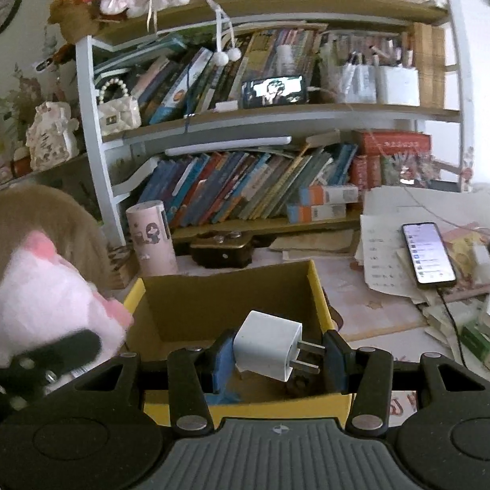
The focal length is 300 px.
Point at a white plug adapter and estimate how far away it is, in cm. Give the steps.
Pixel: (268, 345)
Endpoints: (271, 378), (285, 318)
Size in the image = √((285 − 271)² + (378 − 318)²) = 62 px
True size ≈ 2.8 cm
Depth = focal length × true size ÷ size in the image = 300 × 2.8 ÷ 62 = 13.5 cm
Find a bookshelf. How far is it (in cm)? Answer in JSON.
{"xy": [250, 116], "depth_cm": 61.2}
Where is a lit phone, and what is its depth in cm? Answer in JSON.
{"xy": [427, 251], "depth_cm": 48.9}
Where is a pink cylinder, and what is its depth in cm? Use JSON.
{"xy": [150, 240], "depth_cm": 55.9}
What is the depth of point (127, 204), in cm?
73.5
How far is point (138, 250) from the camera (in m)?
0.57
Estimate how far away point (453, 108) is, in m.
0.63
